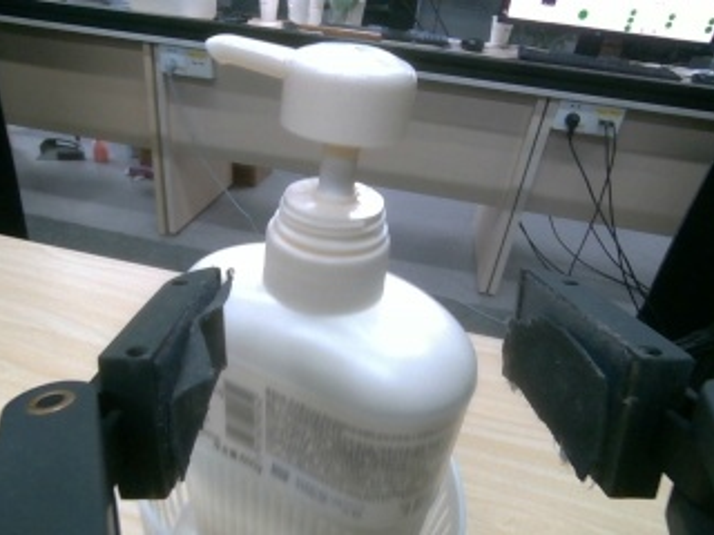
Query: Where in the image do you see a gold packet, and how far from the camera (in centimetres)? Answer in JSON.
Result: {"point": null, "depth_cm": null}
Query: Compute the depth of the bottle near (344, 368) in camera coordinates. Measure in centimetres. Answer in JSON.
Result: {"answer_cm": 12.9}
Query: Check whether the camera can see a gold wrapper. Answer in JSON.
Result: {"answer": false}
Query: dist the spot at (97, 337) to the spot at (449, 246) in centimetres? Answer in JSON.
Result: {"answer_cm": 169.2}
